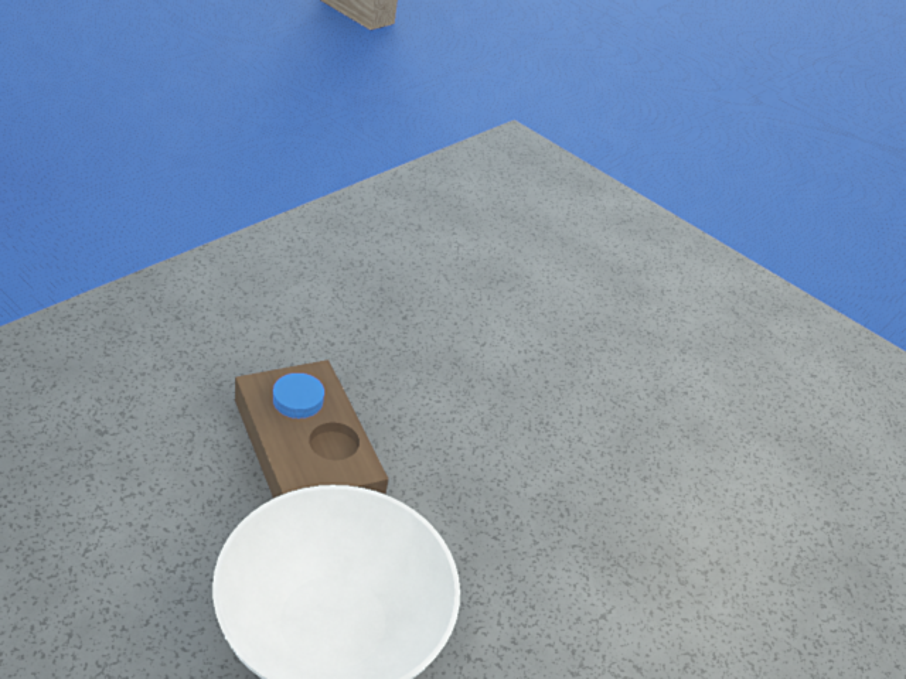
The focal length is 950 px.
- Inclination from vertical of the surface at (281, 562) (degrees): 51
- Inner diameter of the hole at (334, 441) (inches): 1.4
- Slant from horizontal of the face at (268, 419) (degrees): 0
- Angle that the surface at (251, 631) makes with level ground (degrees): 42
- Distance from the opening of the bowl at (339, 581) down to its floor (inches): 1.6
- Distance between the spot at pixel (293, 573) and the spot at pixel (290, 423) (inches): 4.4
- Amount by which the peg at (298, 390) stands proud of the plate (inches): 0.4
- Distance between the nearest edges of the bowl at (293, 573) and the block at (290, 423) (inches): 0.5
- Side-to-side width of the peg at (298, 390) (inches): 1.4
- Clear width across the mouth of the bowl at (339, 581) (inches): 5.3
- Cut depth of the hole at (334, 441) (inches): 0.4
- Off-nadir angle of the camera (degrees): 49
